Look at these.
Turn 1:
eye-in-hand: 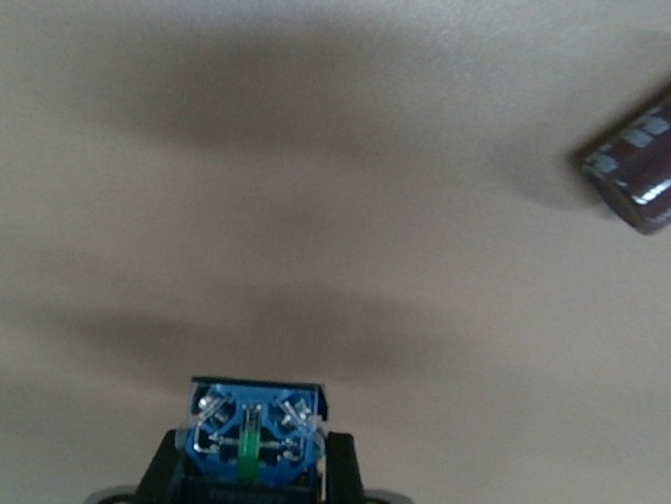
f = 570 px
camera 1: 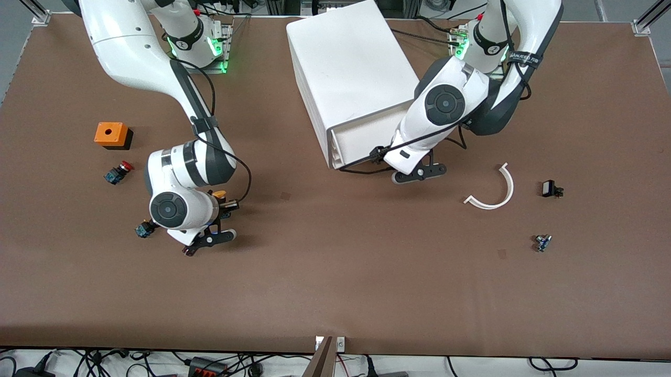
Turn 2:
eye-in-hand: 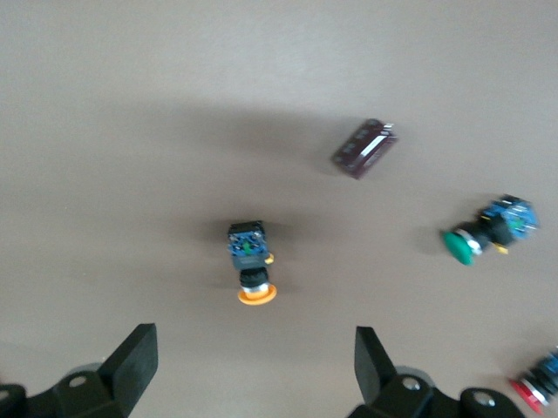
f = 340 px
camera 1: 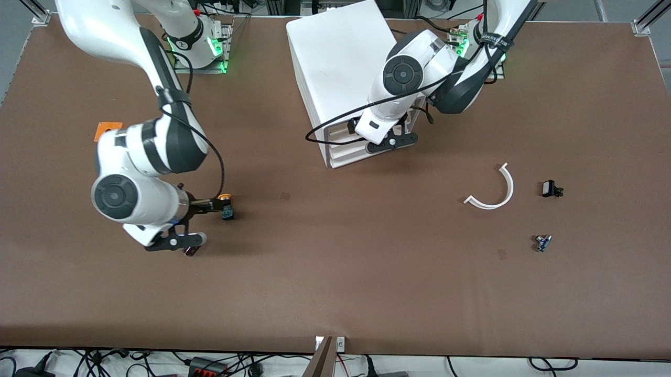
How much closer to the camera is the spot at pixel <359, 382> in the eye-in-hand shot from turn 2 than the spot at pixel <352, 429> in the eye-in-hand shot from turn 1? 86 millimetres.
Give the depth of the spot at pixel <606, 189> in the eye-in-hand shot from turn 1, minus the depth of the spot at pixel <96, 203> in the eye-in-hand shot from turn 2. -165 millimetres.
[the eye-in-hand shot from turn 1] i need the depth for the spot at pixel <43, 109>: 172 millimetres.
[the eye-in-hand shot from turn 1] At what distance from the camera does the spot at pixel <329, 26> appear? 168 millimetres.
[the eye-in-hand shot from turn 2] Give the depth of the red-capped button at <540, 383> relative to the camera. 395 millimetres.
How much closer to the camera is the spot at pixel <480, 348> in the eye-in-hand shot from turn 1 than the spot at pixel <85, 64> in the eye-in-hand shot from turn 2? 83 millimetres.
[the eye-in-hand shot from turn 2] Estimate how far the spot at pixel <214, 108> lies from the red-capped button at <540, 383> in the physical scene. 480 millimetres.
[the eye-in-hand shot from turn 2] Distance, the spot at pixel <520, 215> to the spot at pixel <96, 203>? 414 millimetres.
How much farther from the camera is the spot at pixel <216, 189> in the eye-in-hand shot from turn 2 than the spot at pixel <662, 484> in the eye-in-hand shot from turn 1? 92 millimetres.
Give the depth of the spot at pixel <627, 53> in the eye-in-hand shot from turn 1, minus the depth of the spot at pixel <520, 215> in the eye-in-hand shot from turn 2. -143 millimetres.
